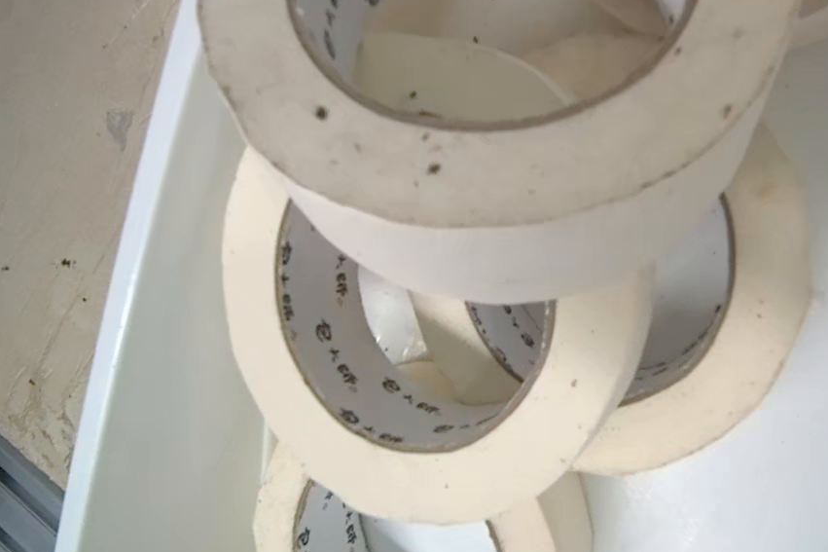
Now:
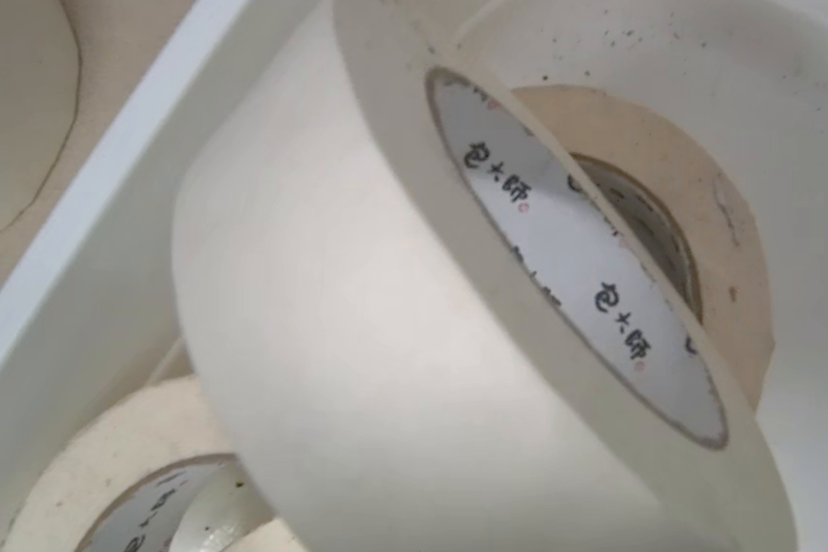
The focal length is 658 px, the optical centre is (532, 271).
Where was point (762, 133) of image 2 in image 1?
out of view
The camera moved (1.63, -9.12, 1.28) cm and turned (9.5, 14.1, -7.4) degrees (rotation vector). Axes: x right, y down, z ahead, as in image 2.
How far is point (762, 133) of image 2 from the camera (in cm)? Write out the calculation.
In image 1: out of view, so can't triangulate
Depth ≈ 21.2 cm
